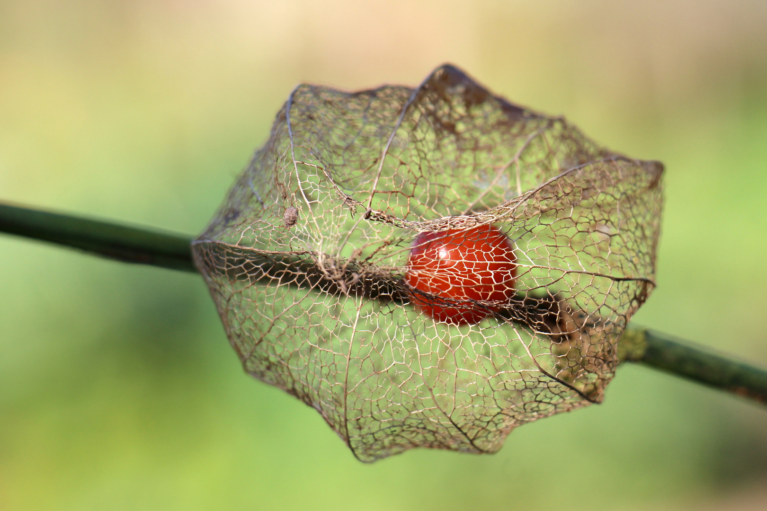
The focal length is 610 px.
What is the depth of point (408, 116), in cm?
7.9
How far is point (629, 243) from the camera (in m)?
0.07
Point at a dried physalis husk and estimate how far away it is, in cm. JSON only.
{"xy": [366, 230], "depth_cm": 6.9}
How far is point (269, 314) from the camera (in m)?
0.07
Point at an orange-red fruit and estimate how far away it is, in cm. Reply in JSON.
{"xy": [461, 273], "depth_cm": 6.6}
